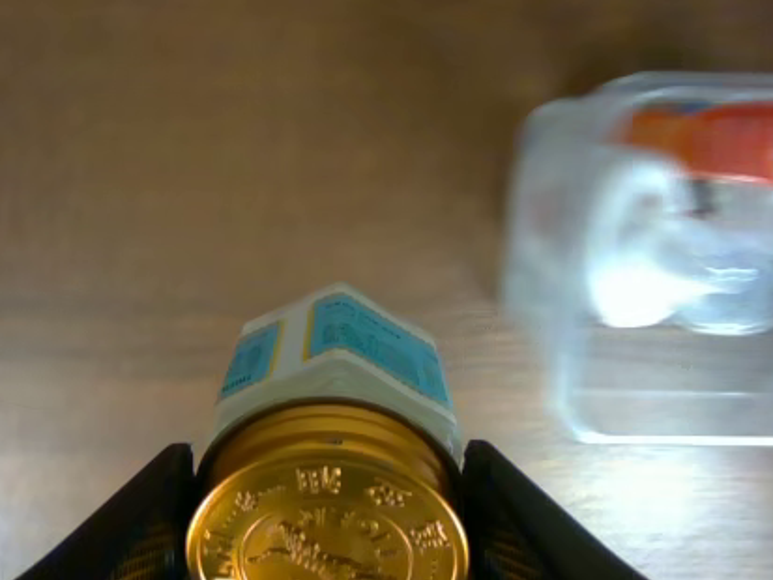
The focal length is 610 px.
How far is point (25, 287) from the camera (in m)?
0.307
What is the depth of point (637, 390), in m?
0.333
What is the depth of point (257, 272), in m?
0.310
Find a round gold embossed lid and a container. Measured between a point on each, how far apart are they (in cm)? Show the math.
Round gold embossed lid: at (322, 519), depth: about 7.8 cm
Container: at (652, 386), depth: about 33.2 cm
Offset in the image plane: about 18.0 cm
Depth offset = 33.2 - 7.8 = 25.4 cm
Distance = sqrt(offset in the image plane^2 + depth offset^2) = sqrt(18.0^2 + 25.4^2) = 31.1 cm
